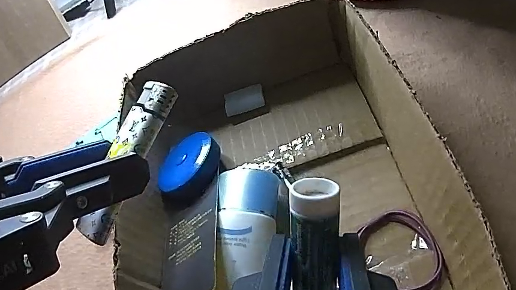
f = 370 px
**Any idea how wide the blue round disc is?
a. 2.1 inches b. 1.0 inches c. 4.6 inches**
a

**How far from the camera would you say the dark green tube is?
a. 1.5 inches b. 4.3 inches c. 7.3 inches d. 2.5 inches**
b

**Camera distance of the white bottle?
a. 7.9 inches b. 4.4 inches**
a

